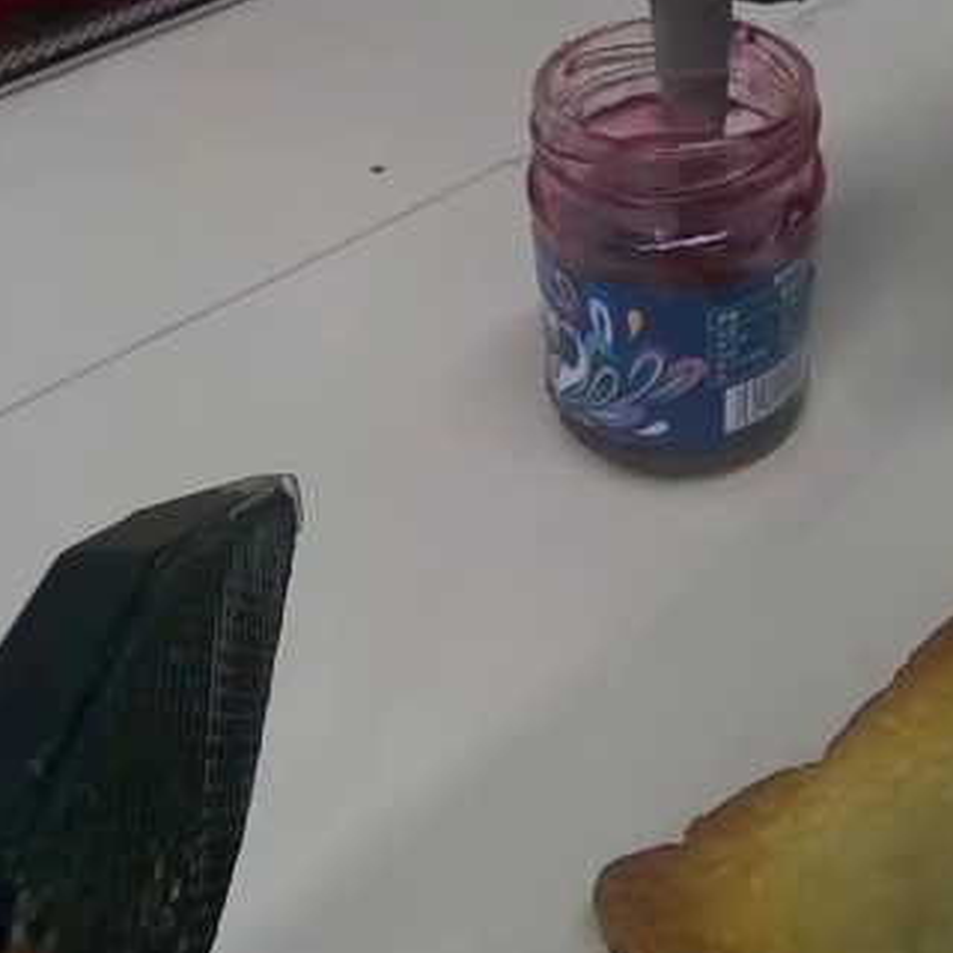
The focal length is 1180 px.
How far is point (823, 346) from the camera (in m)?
0.271
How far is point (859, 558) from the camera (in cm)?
22.7
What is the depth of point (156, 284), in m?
0.305
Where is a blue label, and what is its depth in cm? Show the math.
Pixel: (671, 373)
Endpoints: (549, 350), (805, 359)
Size in the image = sqrt((805 - 549)^2 + (359 - 350)^2) = 256 px
Real size: about 5.1 cm
Depth = focal length * real size / size in the image = 1180 * 5.1 / 256 = 23.5 cm
